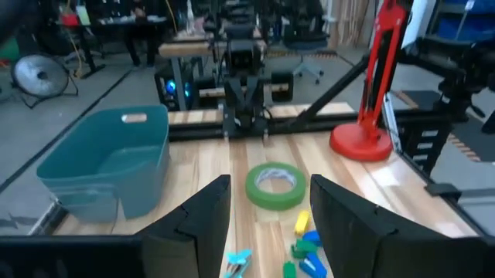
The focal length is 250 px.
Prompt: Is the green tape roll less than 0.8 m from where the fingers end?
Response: yes

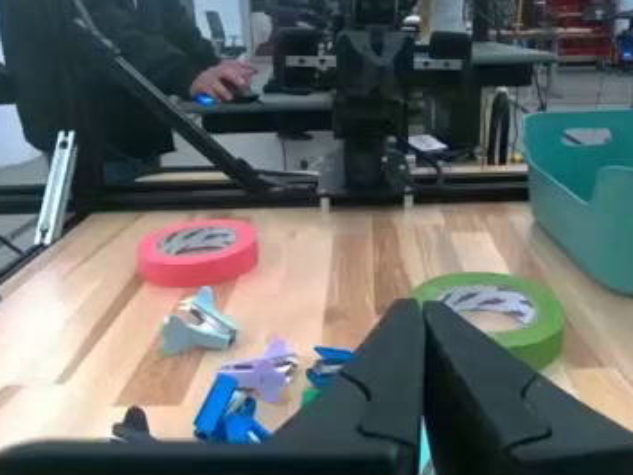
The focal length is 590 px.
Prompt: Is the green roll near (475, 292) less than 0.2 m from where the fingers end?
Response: no

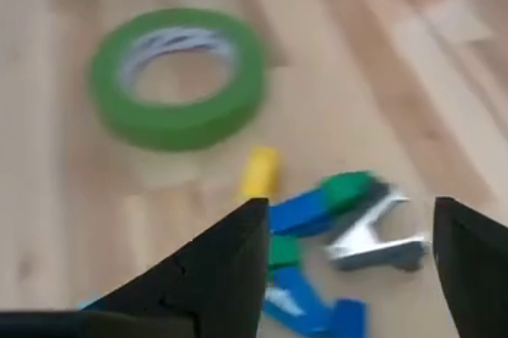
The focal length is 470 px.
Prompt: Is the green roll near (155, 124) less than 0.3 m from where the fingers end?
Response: yes

